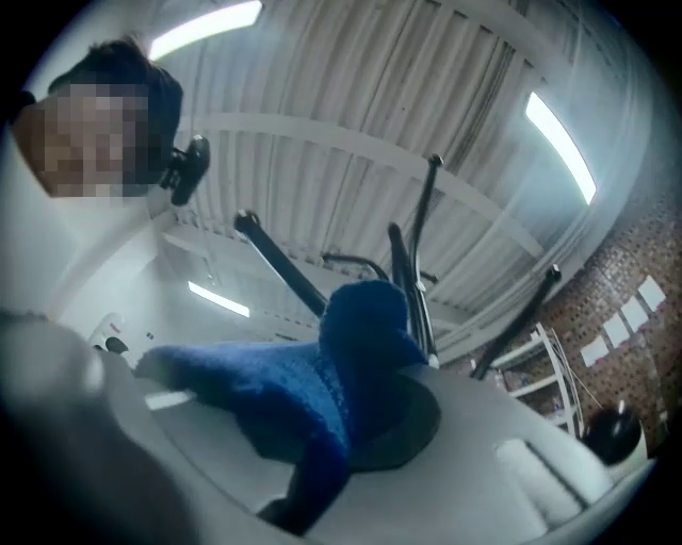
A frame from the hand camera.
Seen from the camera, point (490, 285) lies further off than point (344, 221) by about 0.28 metres.
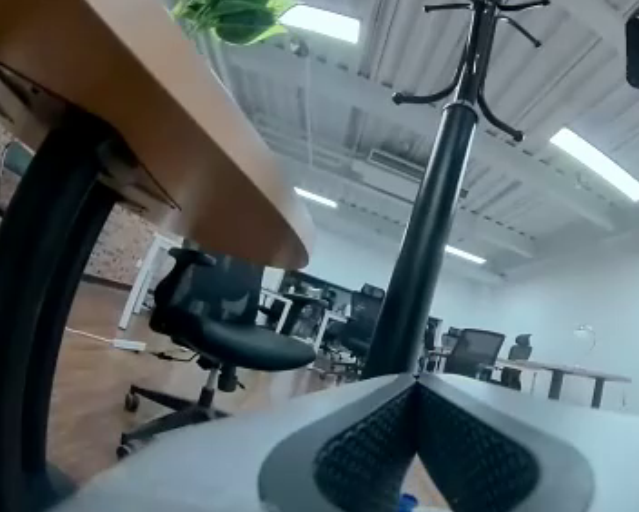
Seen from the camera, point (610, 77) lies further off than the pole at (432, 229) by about 0.81 metres.
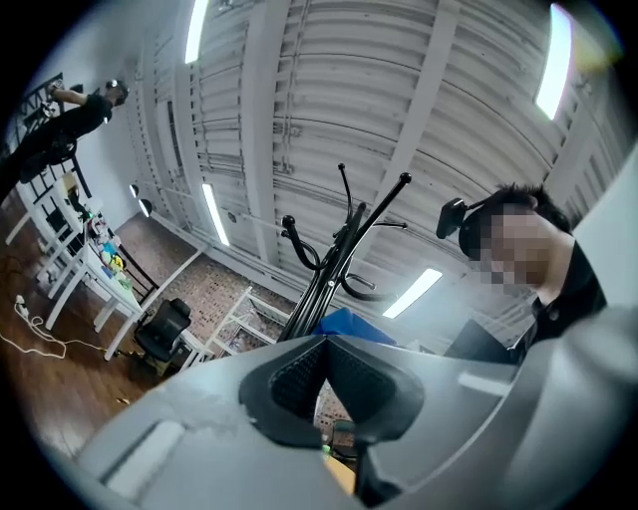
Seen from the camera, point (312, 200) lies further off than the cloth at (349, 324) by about 1.81 metres.
